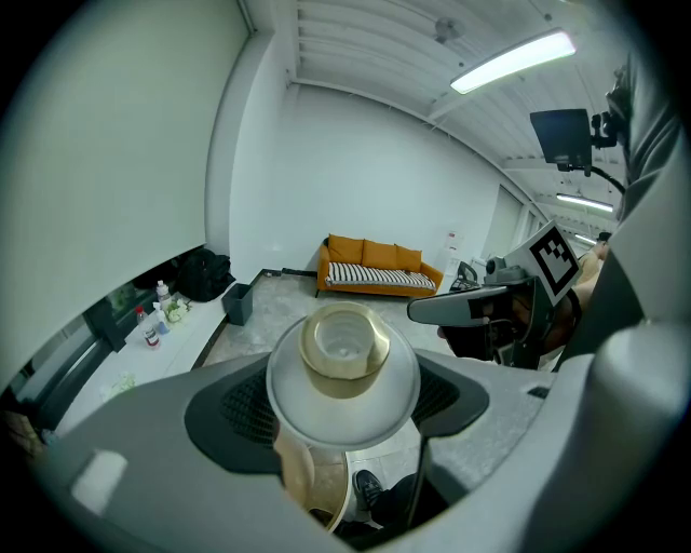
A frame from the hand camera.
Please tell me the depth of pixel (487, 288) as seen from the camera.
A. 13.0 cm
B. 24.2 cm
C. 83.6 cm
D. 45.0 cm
A.
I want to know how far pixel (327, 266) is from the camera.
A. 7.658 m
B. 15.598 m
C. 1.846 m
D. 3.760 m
C.
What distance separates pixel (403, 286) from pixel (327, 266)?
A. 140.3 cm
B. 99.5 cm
B.
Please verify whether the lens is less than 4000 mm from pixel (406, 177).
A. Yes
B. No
A.
